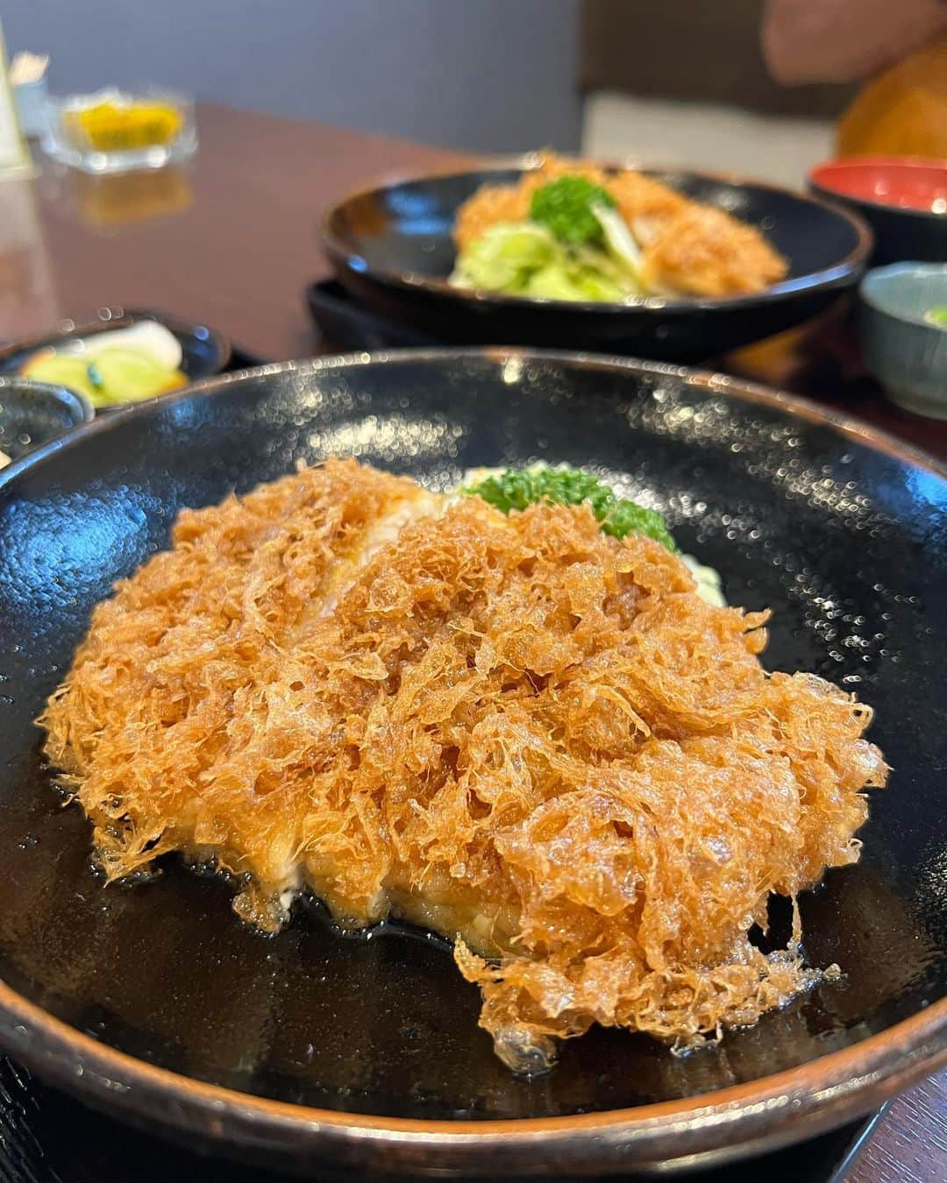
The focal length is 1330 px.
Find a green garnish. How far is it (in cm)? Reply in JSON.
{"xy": [572, 493], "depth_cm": 37.2}
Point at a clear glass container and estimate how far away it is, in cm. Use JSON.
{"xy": [121, 131], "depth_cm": 78.8}
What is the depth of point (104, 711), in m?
0.327
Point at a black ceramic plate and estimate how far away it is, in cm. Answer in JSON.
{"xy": [663, 328], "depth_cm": 47.3}
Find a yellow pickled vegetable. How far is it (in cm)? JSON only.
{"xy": [124, 125], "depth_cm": 78.7}
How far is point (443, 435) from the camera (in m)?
0.437
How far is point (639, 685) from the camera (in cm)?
32.2
